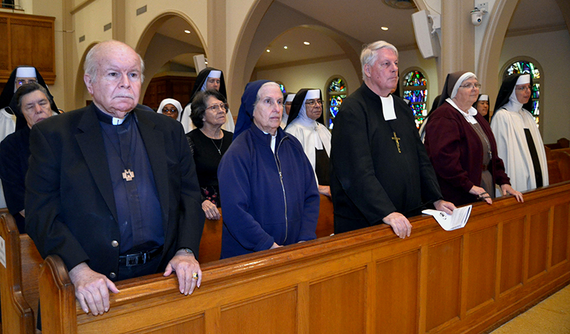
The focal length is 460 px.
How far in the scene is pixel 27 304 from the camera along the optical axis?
1810 mm

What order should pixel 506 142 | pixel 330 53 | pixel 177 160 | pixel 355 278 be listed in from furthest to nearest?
pixel 330 53 → pixel 506 142 → pixel 355 278 → pixel 177 160

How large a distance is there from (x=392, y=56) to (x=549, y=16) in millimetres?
9920

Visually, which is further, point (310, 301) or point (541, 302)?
point (541, 302)

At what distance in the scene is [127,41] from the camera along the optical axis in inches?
511

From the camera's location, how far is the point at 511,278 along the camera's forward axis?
3.19m

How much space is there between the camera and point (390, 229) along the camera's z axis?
7.39 ft

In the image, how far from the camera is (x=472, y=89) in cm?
325

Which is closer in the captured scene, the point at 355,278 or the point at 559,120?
the point at 355,278

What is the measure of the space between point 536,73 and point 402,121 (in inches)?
418

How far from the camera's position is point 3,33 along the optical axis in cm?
1326

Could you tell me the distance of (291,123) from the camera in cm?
438

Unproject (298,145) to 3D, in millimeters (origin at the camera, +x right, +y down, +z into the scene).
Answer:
(70, -115, 2424)

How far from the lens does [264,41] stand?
10.2m

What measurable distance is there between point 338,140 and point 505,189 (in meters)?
1.56

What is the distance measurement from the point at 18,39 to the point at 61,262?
48.4ft

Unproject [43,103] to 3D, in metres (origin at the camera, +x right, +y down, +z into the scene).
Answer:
(-1.66, -0.43, 3.14)

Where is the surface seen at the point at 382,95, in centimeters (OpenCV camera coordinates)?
(55, -40, 259)

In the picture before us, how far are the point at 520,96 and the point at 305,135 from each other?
1.96 m

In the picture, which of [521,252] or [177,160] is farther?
[521,252]

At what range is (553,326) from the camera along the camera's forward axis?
3000 millimetres

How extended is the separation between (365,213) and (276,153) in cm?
55

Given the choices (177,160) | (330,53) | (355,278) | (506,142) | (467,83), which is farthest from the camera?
(330,53)
